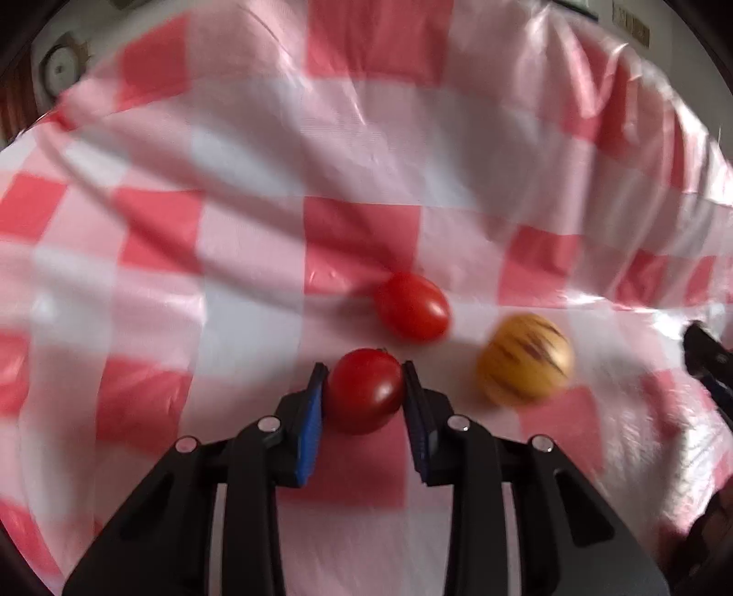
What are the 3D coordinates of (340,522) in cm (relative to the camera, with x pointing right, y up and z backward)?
(-1.0, -9.0, -9.0)

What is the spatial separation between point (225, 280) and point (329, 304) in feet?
0.19

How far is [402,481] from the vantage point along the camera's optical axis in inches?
3.99

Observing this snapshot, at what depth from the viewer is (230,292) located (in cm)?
14.1

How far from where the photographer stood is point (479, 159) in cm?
11.1

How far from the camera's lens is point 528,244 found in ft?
0.46

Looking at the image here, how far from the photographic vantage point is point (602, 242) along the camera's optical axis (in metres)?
0.13

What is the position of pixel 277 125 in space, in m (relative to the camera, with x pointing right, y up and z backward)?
(-0.037, 0.074, -0.098)

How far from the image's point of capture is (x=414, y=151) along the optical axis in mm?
110

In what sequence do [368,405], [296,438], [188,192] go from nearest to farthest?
1. [296,438]
2. [368,405]
3. [188,192]

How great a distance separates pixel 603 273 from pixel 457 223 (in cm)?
12.5

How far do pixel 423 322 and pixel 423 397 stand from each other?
0.04 meters

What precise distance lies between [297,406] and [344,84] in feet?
0.40

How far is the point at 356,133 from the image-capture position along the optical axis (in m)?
0.10

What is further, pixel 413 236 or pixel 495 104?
pixel 413 236

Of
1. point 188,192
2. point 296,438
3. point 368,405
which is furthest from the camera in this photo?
point 188,192

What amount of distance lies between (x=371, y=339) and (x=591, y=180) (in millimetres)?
152

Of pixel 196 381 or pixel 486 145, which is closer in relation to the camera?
pixel 486 145

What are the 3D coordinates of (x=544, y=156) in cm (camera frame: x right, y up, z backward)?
(8.4, 6.9, -10.0)

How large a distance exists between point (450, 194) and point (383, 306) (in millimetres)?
63

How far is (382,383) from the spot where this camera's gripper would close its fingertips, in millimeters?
36

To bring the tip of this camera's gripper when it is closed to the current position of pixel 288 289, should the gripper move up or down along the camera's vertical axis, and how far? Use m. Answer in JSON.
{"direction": "up", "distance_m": 0.041}

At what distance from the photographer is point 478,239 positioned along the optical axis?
140mm

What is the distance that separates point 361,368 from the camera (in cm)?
9.9

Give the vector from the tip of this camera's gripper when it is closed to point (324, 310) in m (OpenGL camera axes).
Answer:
(-0.022, 0.031, -0.019)

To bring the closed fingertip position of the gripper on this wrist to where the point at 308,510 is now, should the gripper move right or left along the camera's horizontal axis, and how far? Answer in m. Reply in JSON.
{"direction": "left", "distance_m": 0.024}

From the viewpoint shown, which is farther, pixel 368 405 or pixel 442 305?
pixel 442 305
